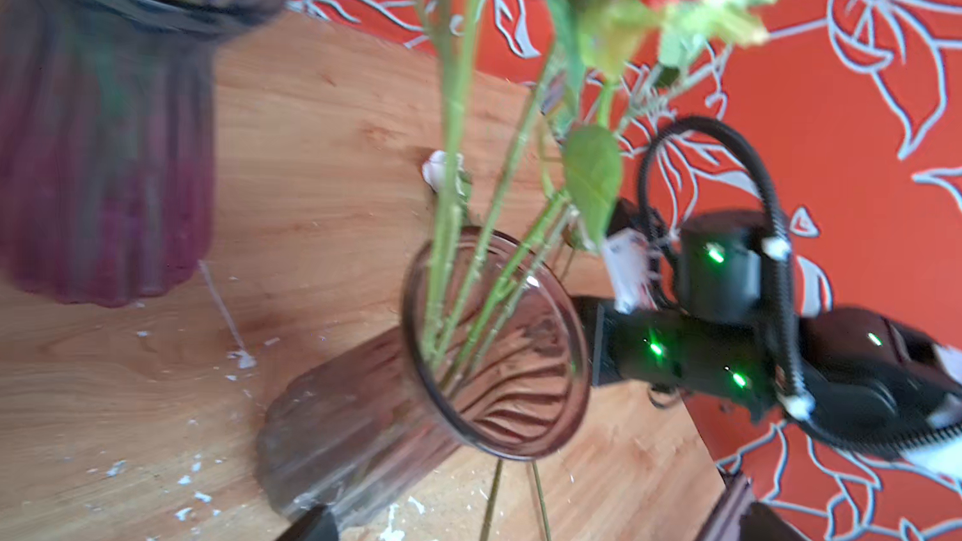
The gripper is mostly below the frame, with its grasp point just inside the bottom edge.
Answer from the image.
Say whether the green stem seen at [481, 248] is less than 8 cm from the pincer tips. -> no
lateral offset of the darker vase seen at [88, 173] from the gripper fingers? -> 20 cm left
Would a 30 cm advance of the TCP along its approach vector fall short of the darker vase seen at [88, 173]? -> no
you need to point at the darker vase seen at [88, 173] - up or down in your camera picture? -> up
